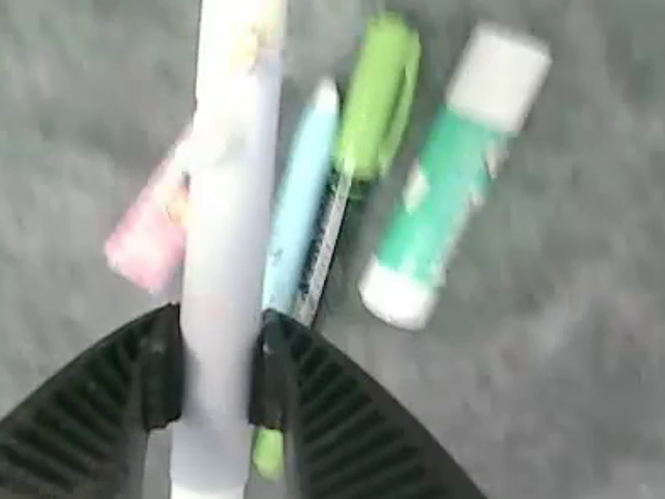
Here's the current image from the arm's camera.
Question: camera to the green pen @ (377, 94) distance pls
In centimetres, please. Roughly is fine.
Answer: 20

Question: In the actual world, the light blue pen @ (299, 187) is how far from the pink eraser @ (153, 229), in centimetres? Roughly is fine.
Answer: 4

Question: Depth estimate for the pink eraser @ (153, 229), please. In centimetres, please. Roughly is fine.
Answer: 20

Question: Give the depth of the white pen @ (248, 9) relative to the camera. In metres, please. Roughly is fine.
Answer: 0.11

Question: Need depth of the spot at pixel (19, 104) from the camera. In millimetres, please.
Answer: 200

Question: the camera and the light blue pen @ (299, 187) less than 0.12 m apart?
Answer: no

